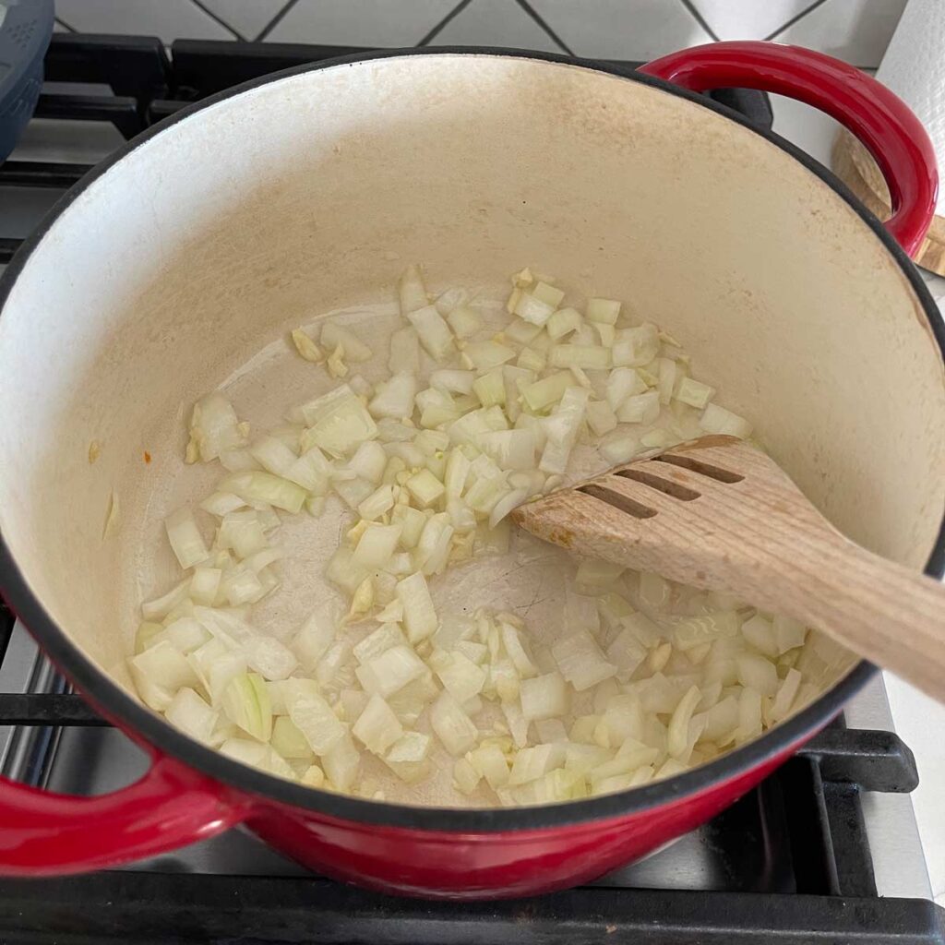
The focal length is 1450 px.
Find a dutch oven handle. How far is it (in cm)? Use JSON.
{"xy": [838, 103], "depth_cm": 41.0}
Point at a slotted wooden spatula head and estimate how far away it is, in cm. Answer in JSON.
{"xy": [680, 512], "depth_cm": 38.8}
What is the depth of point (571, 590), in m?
0.447
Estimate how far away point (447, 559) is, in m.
0.453
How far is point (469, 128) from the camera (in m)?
0.447
